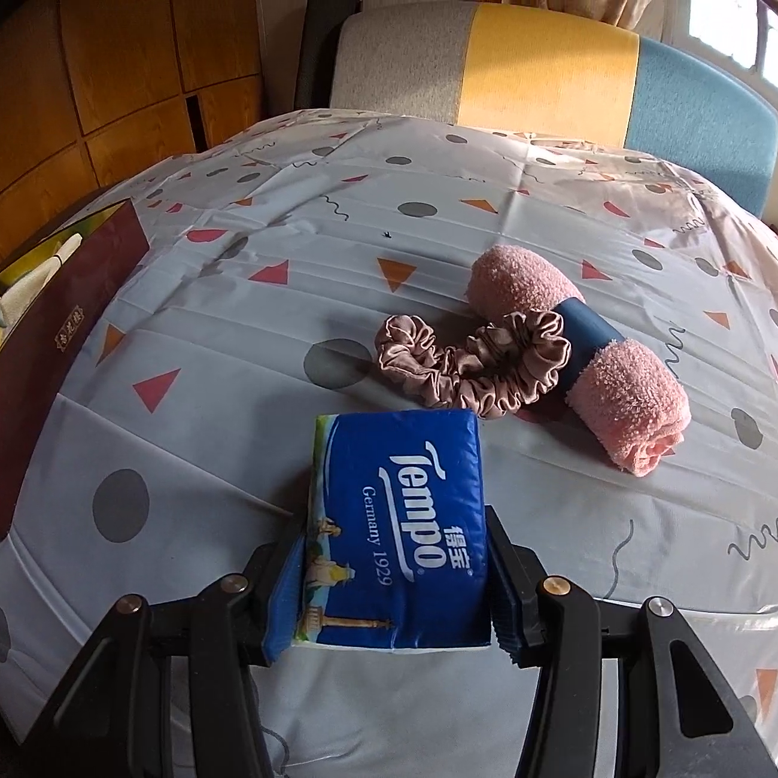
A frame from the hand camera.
Using the usual image convention with the origin at the top-left corner, which has a greater row index: the blue tissue pack or the pink scrunchie? Answer in JSON.
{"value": "the blue tissue pack"}
If this photo were converted to a disparity image with closer points shown lighter, which would be darker, the blue tissue pack or the pink scrunchie? Answer in JSON.
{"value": "the pink scrunchie"}
Would the blue tissue pack lead if the blue tissue pack and the pink scrunchie got reeled in toward the camera together? Answer in JSON.
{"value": "yes"}
After mirroring the image top-to-bottom, which would appear higher, the pink scrunchie or the blue tissue pack? Answer in JSON.
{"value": "the blue tissue pack"}
